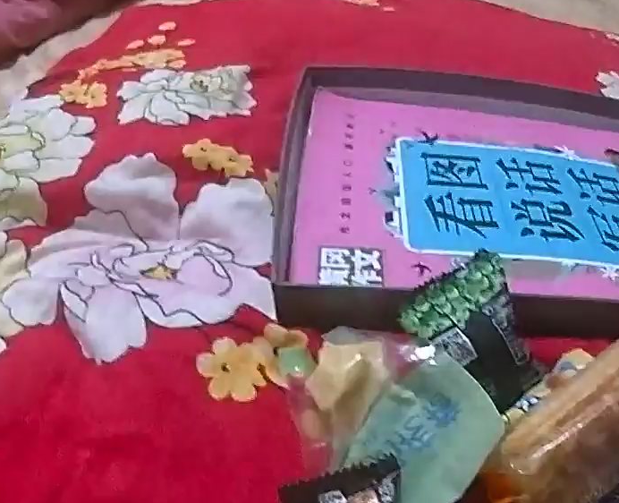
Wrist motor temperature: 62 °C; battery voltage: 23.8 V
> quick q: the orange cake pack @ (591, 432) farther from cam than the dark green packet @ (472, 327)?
No.
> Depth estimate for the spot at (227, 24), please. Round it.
About 54 centimeters.
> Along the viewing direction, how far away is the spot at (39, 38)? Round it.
About 63 centimeters.
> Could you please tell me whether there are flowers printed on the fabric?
Yes, there are.
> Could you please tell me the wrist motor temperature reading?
The wrist motor temperature is 62 °C.
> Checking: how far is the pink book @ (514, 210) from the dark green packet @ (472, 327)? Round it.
About 14 centimeters.
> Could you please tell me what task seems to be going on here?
The robot seems to be handling or sorting small packets beside an open box.
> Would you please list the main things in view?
Floral blanket, open box, book, several small packets
